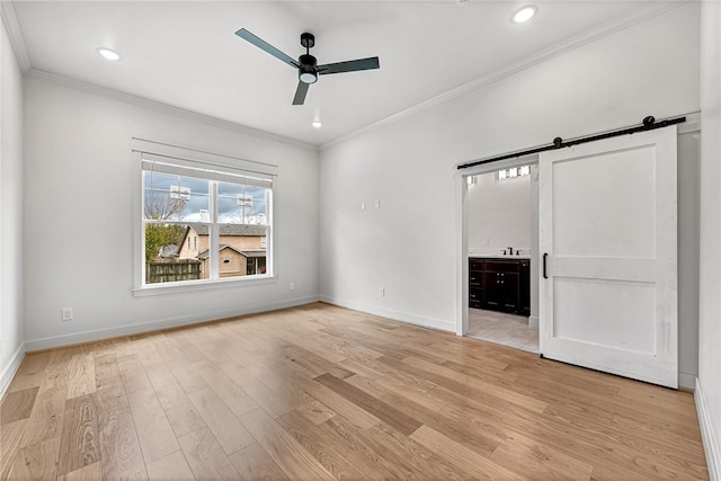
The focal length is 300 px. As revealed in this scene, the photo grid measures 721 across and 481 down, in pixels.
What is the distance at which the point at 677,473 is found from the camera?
4.85 feet

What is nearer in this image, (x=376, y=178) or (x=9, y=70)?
(x=9, y=70)

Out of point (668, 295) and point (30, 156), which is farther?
point (30, 156)

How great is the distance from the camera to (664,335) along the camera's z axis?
7.74 ft

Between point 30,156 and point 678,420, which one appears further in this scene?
point 30,156

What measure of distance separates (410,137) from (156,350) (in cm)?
409

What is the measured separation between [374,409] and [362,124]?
13.4 feet

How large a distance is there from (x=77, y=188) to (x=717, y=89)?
5521 mm

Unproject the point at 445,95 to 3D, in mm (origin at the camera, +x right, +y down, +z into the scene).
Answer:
(1084, -1852, 3805)

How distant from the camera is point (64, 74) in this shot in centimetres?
331

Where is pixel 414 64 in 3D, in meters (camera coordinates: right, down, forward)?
(0.57, -1.88, 3.19)

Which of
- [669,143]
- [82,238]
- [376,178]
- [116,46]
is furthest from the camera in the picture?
[376,178]

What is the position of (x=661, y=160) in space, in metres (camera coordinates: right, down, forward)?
(2.39, -0.63, 2.37)

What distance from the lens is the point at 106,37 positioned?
2713 millimetres

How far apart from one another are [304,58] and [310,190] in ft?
10.5

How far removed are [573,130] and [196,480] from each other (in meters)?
3.87

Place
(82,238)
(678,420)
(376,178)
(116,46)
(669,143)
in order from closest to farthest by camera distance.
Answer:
(678,420) → (669,143) → (116,46) → (82,238) → (376,178)

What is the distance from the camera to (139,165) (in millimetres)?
3875

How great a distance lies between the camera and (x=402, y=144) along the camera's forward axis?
173 inches

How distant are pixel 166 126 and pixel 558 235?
4970 millimetres

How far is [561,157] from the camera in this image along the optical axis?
2871 millimetres

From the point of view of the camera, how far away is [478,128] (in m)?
3.56

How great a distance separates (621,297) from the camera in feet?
8.45
